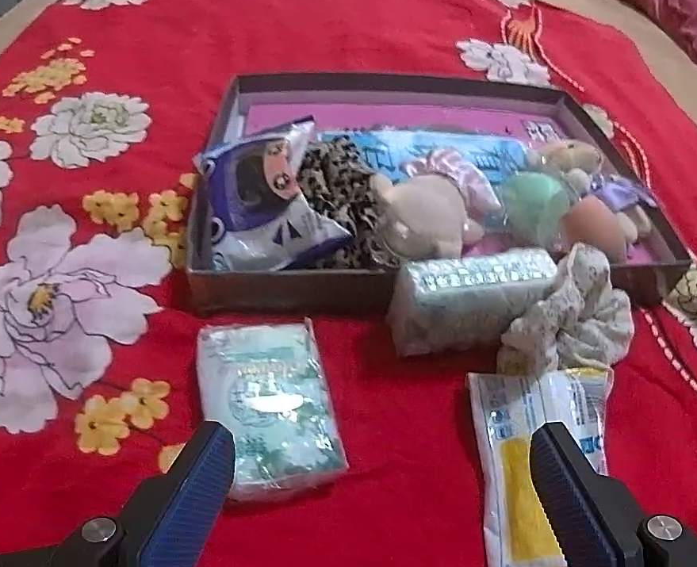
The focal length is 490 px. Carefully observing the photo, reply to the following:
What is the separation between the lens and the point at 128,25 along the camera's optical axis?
0.47m

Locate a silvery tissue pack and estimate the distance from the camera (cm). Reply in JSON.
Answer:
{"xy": [465, 296], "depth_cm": 21.2}

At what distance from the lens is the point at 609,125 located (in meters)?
0.42

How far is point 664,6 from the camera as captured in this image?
2.424ft

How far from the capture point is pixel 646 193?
295 millimetres

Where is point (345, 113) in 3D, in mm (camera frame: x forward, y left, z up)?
(391, 4, 141)

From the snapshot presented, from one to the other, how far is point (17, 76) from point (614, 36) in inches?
30.53

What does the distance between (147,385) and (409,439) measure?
0.412 ft

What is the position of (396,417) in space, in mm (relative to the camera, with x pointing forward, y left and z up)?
(224, -22, -63)

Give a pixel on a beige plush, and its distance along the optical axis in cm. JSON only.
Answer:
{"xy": [427, 224], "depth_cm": 24.0}

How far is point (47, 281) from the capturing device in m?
0.25

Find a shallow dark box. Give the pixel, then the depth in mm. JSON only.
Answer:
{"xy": [283, 291], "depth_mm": 240}

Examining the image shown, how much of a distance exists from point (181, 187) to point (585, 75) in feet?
1.51

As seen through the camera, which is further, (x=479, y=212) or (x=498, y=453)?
(x=479, y=212)

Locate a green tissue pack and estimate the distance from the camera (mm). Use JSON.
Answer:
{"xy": [272, 409], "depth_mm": 197}

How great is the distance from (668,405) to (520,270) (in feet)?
0.43

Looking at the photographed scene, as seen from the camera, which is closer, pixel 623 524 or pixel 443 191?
pixel 623 524

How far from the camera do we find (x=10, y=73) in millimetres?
394

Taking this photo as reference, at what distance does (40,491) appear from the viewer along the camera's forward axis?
181 mm

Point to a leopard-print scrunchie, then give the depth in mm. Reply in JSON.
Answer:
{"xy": [335, 188], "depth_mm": 299}

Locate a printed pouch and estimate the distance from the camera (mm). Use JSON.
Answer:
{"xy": [268, 199], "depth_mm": 238}

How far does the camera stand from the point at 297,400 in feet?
0.66

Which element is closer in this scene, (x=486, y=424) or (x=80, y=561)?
(x=80, y=561)
